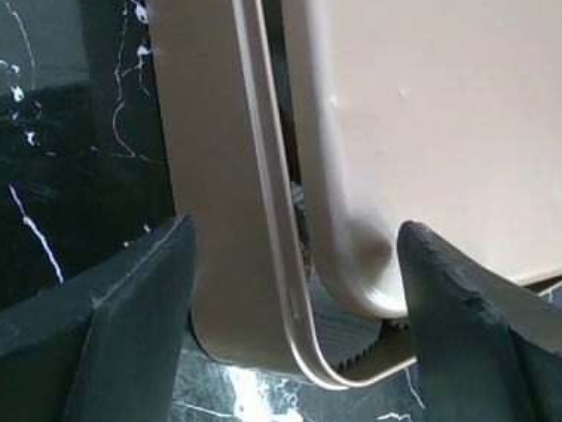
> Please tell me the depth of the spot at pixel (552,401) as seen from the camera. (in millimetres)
63 mm.
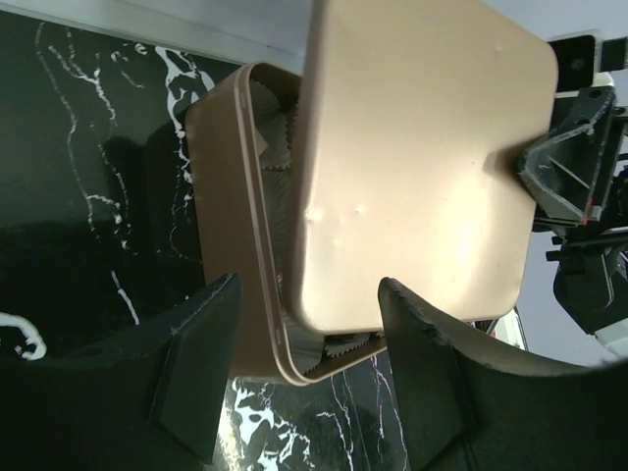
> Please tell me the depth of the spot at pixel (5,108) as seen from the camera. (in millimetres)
170 mm.
